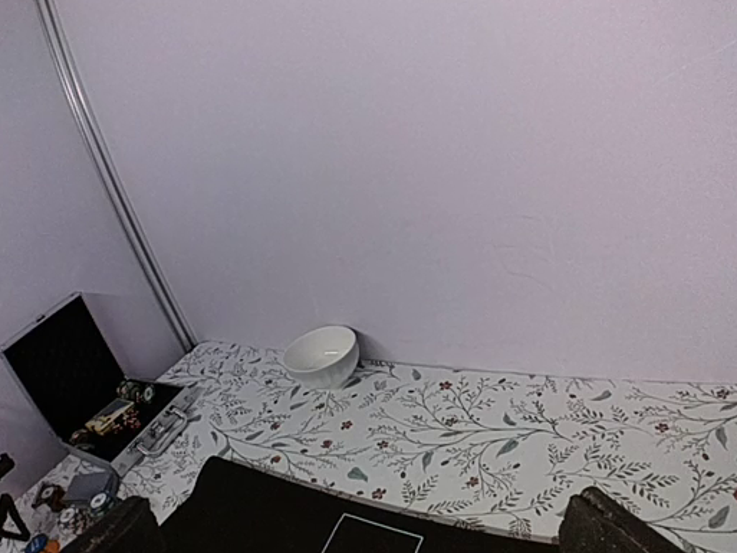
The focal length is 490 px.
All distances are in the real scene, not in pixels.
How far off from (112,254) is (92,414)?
1.077 feet

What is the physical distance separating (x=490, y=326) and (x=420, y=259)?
12.6 cm

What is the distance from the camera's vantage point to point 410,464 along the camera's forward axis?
0.548m

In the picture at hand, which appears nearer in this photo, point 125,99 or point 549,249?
point 549,249

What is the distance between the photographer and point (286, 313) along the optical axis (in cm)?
82.7

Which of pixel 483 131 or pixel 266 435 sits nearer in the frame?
pixel 483 131

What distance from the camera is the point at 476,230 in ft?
1.837

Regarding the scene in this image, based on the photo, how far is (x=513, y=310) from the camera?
0.587 m

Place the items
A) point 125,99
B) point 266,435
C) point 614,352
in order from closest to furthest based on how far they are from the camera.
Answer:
point 614,352 < point 266,435 < point 125,99

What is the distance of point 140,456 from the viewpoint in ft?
2.297

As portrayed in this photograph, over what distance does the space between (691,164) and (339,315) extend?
534 millimetres

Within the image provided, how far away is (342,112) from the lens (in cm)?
57.3

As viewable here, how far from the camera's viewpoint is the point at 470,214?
0.555 meters

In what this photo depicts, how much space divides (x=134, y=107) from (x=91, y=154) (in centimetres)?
18.6

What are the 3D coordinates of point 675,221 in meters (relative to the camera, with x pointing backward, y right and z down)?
(-0.428, 0.311, -0.055)

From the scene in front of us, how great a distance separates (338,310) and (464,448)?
11.90 inches

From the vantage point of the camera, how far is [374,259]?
66.5 cm

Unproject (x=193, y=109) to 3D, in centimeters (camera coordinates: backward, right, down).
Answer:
(-70.2, -27.2, -26.0)

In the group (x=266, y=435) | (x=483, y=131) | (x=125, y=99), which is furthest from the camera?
(x=125, y=99)

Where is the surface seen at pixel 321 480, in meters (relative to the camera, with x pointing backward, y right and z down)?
(-0.565, -0.057, 0.250)

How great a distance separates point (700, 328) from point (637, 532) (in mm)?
506

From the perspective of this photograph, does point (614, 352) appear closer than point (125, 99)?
Yes

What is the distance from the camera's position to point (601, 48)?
0.388m
